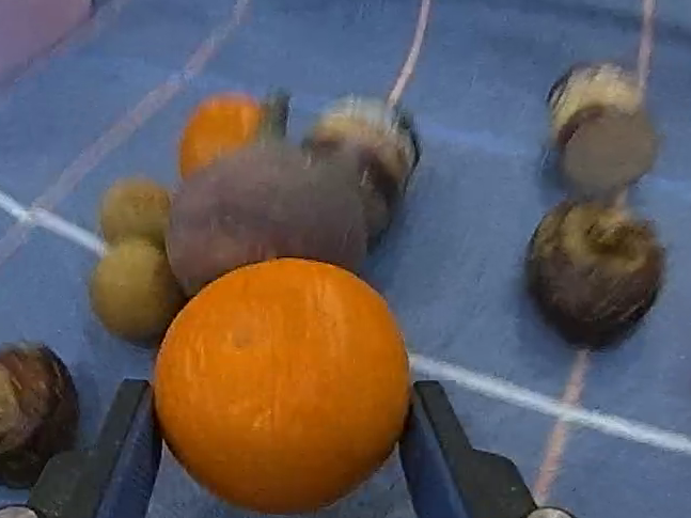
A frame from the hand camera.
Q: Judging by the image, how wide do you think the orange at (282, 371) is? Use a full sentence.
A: Measured across, the orange at (282, 371) comes to 43 mm.
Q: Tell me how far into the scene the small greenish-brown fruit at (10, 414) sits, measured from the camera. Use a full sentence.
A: In this image, the depth of the small greenish-brown fruit at (10, 414) is roughly 143 mm.
